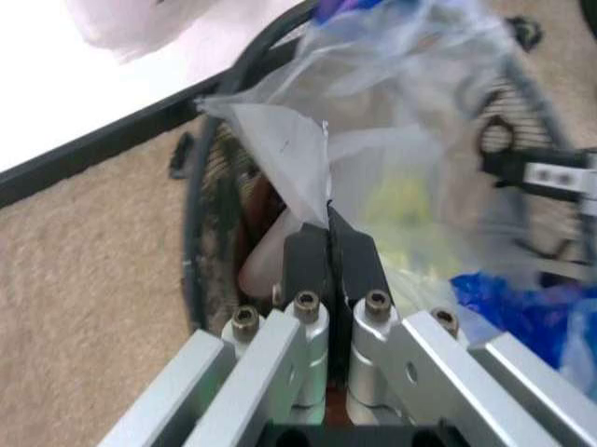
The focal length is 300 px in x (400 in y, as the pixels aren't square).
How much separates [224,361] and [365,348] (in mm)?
40

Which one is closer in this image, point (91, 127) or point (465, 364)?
point (465, 364)

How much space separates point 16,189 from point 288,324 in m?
0.532

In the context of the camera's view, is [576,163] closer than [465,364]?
No

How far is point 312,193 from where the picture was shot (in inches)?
5.30

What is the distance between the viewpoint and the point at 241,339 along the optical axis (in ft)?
0.286

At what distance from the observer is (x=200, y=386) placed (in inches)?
2.71

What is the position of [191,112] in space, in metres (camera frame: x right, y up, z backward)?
(-0.165, 0.134, -0.476)

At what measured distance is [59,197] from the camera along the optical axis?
17.73 inches

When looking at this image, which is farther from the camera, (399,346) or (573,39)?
(573,39)

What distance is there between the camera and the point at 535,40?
55.8cm

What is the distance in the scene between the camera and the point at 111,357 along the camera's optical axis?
40.8 cm

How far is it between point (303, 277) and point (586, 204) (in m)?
0.174

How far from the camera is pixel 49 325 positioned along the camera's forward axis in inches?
16.15

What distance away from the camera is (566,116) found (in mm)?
525

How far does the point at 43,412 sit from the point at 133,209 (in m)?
0.225

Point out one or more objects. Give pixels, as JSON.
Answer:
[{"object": "trash bin", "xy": [210, 200]}]

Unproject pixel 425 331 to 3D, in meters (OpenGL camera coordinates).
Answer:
(0.031, -0.019, -0.072)
